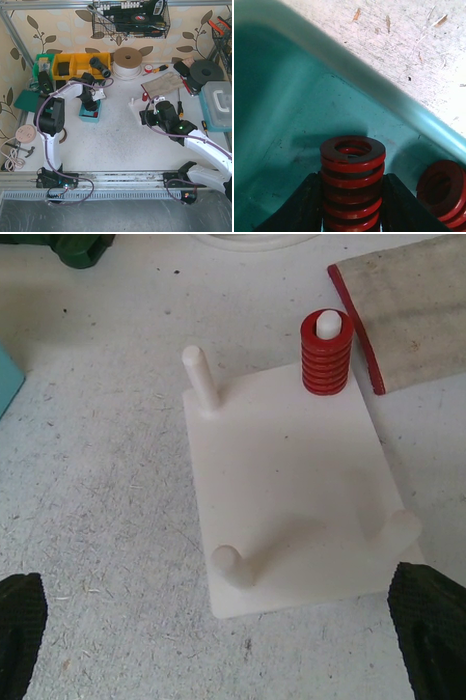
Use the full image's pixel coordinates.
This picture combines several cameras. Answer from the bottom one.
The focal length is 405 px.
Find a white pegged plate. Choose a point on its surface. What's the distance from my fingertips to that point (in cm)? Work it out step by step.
Where the fingertips would meet: pixel (209, 589), depth: about 9.6 cm
White pegged plate: pixel (291, 483), depth: about 25.2 cm
Forward = object depth - fingertip depth = 25.2 - 9.6 = 15.6 cm
Right of the fingertips: about 5.3 cm
Down from the fingertips: about -1.2 cm
Straight-line distance = sqrt(forward^2 + right^2 + down^2) = sqrt(15.6^2 + 5.3^2 + (-1.2)^2) = 16.5 cm
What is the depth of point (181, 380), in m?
0.32
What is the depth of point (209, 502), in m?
0.26
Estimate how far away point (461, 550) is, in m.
0.23
